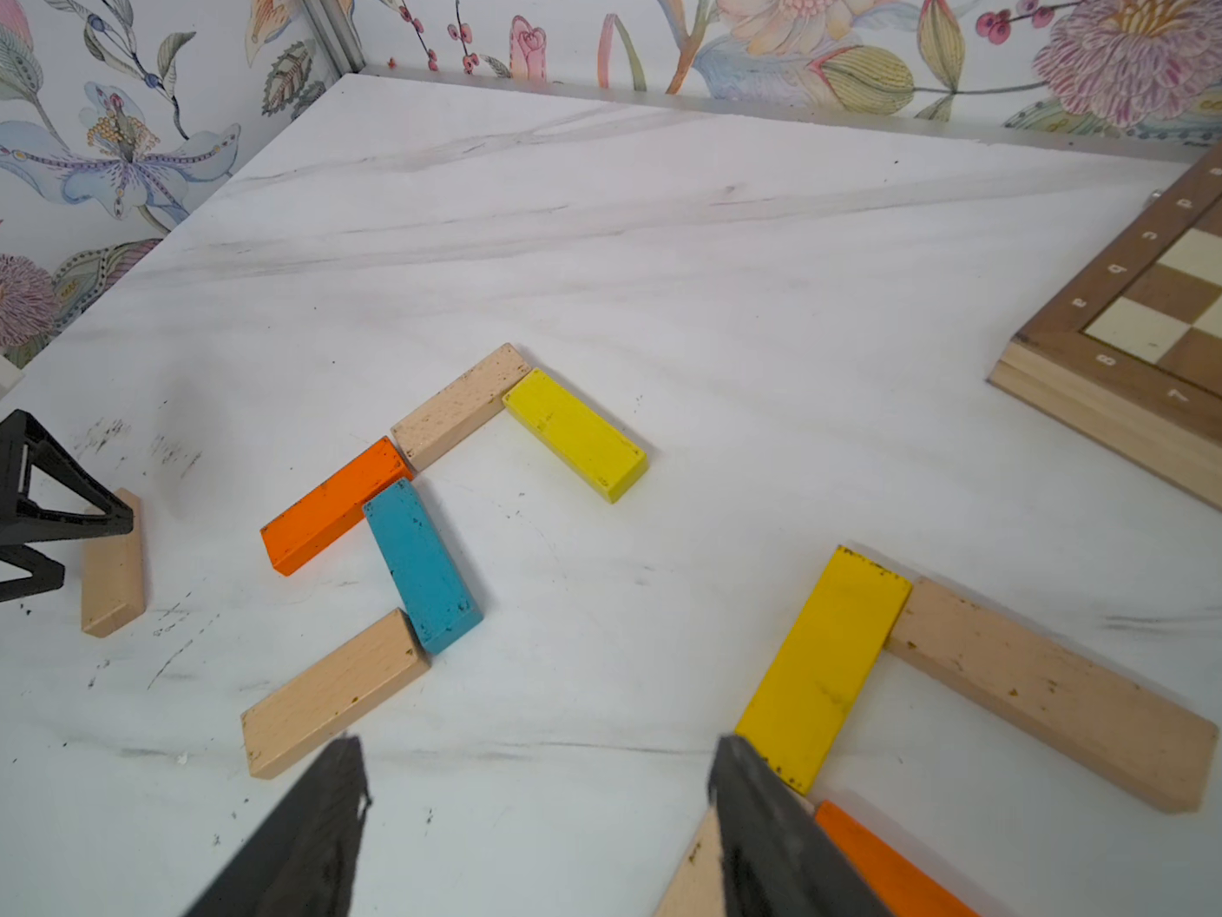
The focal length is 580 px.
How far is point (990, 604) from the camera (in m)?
0.237
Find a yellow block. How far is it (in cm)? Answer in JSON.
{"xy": [797, 713], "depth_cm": 22.2}
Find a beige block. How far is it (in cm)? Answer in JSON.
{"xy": [450, 416], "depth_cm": 34.3}
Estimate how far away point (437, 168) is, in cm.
51.7
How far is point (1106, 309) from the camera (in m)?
0.256
